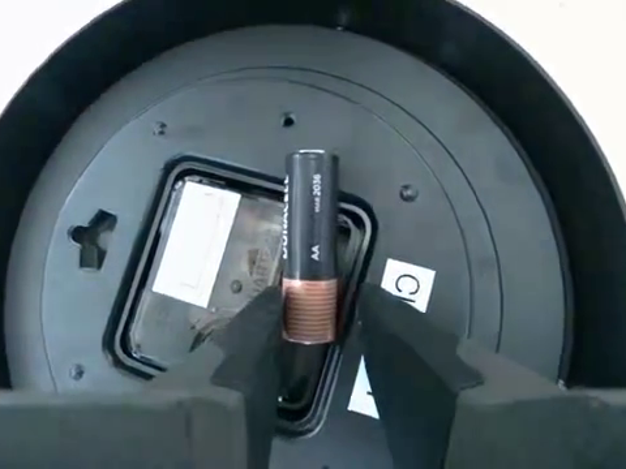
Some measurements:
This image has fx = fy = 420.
How far is the AA battery at (307, 261) away from pixel (523, 282) (inches)?

Approx. 2.3 inches

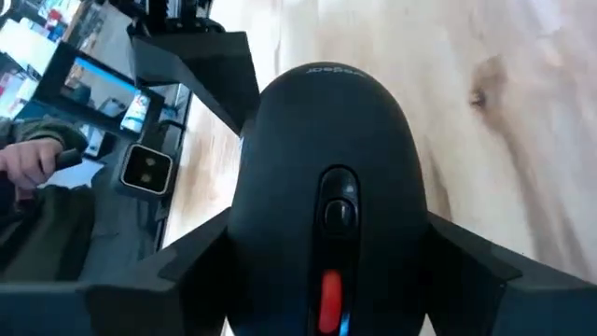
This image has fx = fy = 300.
How far is the black computer mouse at (326, 159) away from pixel (312, 295) (inches)?

Approx. 1.3 inches

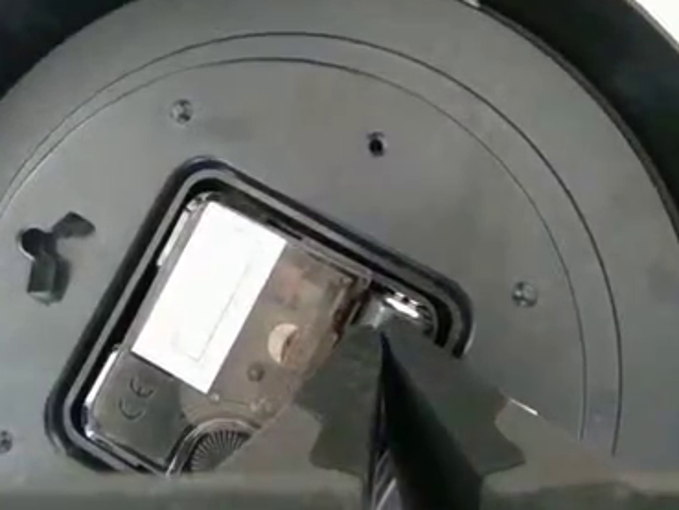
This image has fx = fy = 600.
How far is the movement box at (225, 339) away from pixel (370, 56) (inches)?

Approx. 2.6 inches

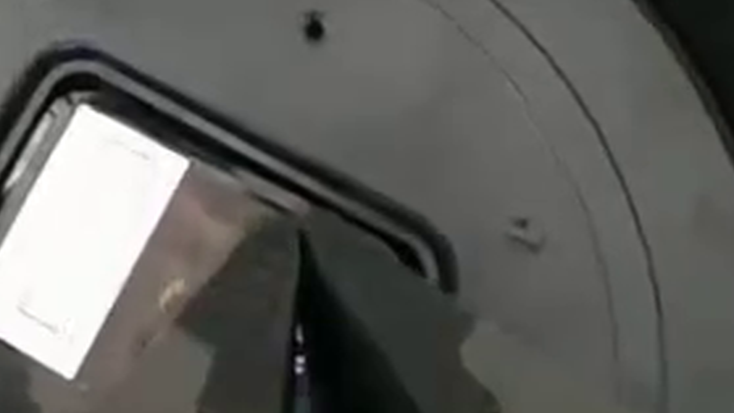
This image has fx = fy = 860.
How far is the white label at (74, 253) away from pixel (240, 290) (inches)?

Approx. 2.0 inches

